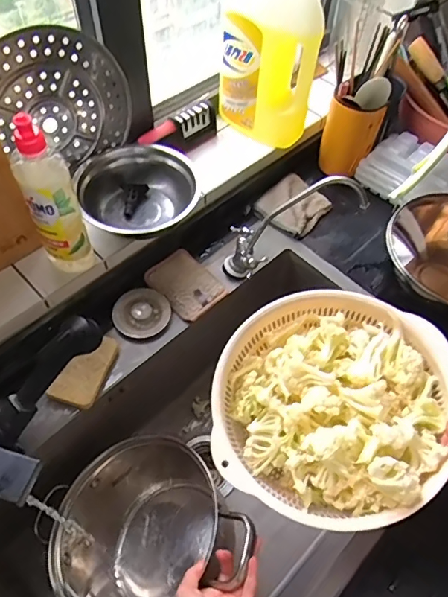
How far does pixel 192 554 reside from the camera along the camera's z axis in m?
0.70

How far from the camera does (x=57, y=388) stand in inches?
25.32

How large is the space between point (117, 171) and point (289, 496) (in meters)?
0.54

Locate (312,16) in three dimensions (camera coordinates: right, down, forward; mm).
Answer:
(131, -416, 700)

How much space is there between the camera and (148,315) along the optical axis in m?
0.72

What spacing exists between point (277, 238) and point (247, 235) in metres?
0.10

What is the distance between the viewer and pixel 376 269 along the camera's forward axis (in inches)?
31.63

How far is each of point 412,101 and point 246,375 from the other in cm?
63.7

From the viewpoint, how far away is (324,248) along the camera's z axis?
83.0 cm

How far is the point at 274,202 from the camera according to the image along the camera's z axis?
86.9cm

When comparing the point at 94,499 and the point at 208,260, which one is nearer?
the point at 94,499

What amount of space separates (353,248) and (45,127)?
1.758 ft

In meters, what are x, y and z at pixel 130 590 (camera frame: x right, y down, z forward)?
(-0.135, 0.424, 0.687)

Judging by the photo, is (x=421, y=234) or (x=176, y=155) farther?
(x=421, y=234)

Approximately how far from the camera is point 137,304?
72.5 cm

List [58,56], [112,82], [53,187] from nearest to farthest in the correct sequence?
[53,187], [58,56], [112,82]

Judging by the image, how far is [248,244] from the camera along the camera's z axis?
74.5 cm

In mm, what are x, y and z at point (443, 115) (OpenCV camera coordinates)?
(406, -340, 878)

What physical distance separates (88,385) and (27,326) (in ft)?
0.38

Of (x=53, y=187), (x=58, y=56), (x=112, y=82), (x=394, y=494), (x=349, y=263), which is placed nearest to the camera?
(x=394, y=494)

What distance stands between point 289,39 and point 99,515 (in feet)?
2.50

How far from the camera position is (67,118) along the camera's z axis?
2.194 feet

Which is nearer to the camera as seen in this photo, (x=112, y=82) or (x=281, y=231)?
(x=112, y=82)
